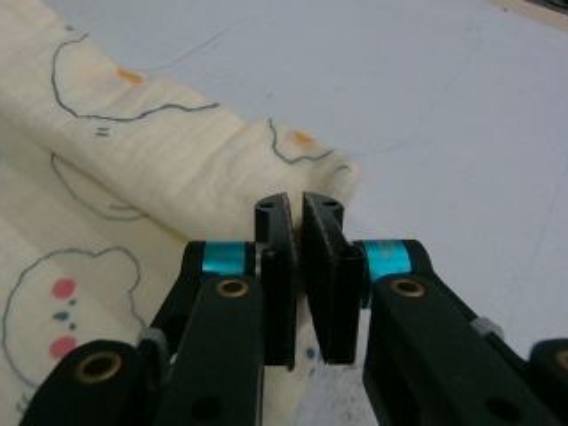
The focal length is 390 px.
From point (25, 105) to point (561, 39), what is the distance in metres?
0.327

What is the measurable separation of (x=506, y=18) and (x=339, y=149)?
19.0cm

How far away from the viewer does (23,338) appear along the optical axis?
4.98 inches

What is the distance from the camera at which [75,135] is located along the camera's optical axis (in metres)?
0.147

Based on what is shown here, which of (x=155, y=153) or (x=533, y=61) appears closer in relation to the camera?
(x=155, y=153)

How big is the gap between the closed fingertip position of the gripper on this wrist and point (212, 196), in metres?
0.033

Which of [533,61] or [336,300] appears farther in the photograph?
[533,61]

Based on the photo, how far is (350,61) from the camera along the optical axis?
0.237 m

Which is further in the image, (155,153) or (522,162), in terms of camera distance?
(522,162)

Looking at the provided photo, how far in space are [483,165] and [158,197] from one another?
0.517 ft

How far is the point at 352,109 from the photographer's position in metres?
0.212

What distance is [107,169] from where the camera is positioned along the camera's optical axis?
144 mm

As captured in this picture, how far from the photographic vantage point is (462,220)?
0.177m

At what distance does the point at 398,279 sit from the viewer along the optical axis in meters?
0.075

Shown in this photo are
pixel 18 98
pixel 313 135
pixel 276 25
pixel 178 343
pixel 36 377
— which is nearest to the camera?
pixel 178 343

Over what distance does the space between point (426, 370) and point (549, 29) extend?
0.316 metres

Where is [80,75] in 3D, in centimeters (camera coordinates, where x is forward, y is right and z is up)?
(16.2, -8.9, 6.1)

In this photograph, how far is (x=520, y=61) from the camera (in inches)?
10.00

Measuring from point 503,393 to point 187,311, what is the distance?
2.02 inches

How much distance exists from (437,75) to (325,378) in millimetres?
190

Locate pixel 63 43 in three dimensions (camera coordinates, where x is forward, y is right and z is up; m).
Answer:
(0.170, -0.102, 0.079)

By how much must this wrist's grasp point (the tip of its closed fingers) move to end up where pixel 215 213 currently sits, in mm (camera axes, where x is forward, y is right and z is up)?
(14, -23, 8)

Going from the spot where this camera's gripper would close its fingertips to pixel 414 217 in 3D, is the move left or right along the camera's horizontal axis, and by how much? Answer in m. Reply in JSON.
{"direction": "right", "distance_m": 0.057}

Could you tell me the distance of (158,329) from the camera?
0.219 feet

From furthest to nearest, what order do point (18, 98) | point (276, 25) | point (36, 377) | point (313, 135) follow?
point (276, 25), point (313, 135), point (18, 98), point (36, 377)

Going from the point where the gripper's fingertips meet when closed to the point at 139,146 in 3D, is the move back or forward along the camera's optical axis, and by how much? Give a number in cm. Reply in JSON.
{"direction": "forward", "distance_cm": 3.2}

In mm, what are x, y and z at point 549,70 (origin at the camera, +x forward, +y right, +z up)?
(252, 165, 89)
